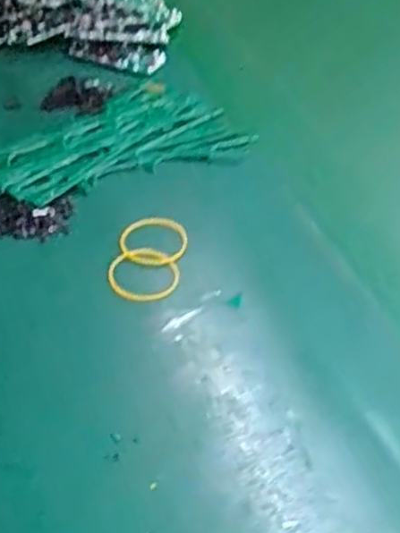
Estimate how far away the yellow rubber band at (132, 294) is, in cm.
48.8
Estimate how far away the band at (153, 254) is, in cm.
51.3
